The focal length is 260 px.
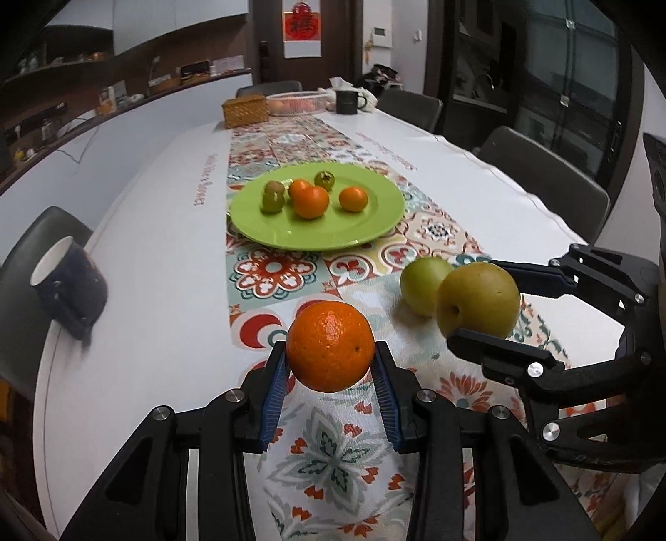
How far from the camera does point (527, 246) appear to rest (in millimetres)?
279

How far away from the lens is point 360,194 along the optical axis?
0.289 meters

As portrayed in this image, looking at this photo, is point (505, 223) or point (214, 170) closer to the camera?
point (505, 223)

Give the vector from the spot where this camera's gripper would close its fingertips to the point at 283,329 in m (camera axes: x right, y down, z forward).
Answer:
(-0.037, 0.003, 0.071)

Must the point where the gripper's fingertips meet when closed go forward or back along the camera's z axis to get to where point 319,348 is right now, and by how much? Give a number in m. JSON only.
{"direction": "back", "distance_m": 0.033}

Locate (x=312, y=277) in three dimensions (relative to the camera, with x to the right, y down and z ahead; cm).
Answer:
(-1.7, -0.5, 23.9)

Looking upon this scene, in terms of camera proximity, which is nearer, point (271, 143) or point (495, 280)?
point (495, 280)

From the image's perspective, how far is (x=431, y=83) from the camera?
1.366m

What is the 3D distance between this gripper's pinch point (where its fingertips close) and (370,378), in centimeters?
6.1

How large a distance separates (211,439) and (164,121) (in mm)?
2106

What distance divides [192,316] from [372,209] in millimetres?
235

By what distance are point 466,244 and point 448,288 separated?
0.191 meters

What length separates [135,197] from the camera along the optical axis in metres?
0.401

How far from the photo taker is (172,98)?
120.2cm

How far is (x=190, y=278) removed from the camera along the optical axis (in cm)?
24.0

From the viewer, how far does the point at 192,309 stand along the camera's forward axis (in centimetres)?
21.3

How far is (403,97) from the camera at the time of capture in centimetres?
76.5

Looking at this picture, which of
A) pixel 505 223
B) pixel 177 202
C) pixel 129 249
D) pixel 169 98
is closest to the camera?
pixel 129 249

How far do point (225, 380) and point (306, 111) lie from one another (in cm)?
95.5

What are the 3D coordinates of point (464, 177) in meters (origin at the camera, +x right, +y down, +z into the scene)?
(0.263, -0.206, 0.420)

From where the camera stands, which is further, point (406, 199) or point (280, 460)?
point (406, 199)

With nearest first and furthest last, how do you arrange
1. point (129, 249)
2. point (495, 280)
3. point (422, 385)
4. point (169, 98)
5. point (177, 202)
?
1. point (495, 280)
2. point (422, 385)
3. point (129, 249)
4. point (177, 202)
5. point (169, 98)

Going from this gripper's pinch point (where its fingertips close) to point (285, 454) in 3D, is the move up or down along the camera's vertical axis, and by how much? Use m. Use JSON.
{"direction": "down", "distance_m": 0.075}

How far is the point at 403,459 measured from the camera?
131 mm

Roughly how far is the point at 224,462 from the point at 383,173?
441 mm

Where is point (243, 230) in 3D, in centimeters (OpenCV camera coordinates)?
(-9.2, -5.6, 25.9)

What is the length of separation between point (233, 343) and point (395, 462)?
5.89 inches
